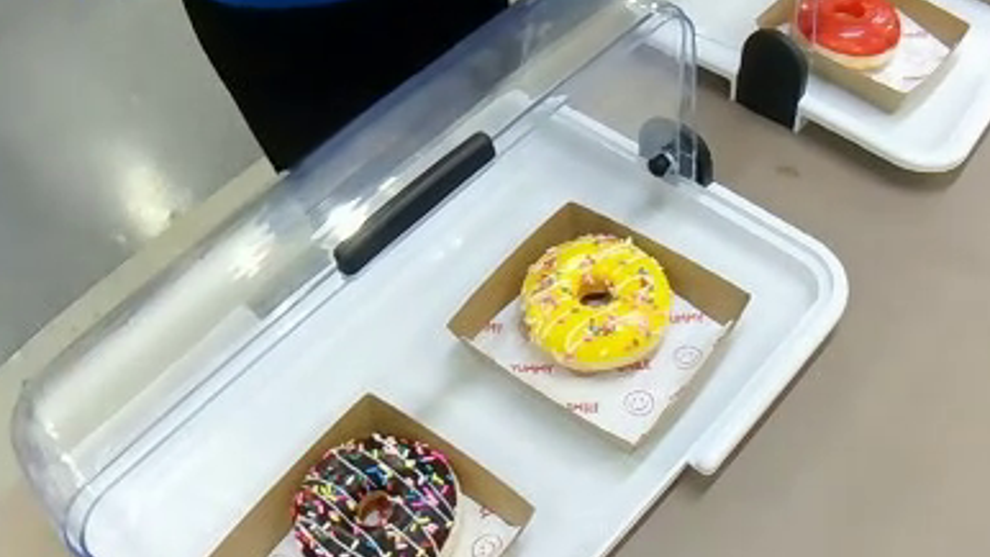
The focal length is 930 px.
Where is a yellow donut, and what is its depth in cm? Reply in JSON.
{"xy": [593, 296], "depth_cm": 57.9}
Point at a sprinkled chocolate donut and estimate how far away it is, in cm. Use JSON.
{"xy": [378, 499], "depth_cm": 50.0}
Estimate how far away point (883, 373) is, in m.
0.553
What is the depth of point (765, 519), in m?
0.511
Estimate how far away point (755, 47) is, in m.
0.651
